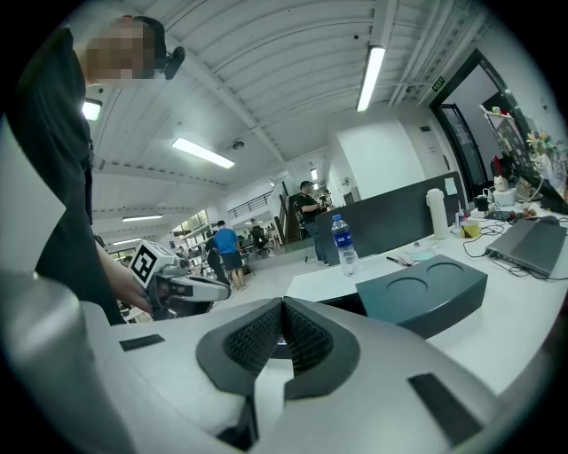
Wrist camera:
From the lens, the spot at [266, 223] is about 427cm away.
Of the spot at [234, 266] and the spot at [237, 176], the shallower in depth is the spot at [234, 266].
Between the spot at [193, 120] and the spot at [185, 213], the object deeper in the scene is the spot at [185, 213].
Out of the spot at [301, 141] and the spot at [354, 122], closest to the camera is the spot at [354, 122].
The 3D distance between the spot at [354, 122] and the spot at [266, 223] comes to 352cm.
